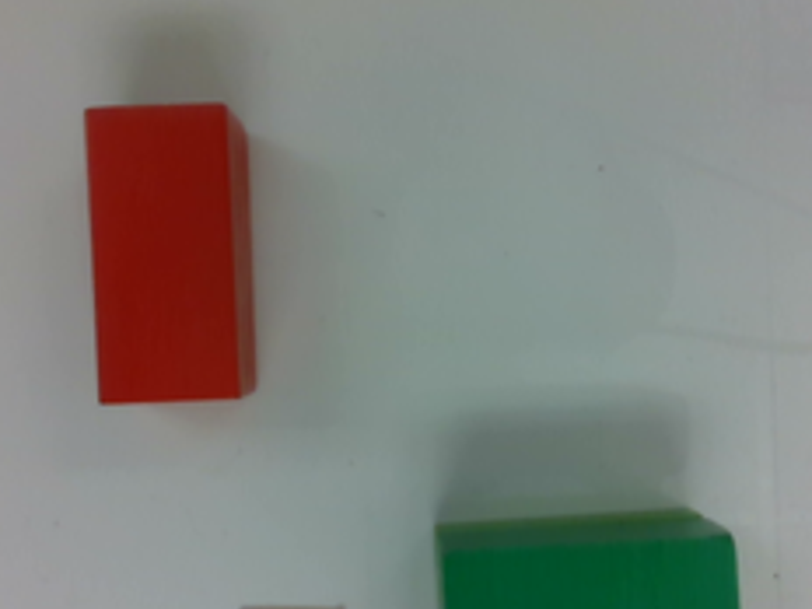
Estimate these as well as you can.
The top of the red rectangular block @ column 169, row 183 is 0.029m above the tabletop.
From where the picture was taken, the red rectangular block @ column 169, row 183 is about 0.215m away.
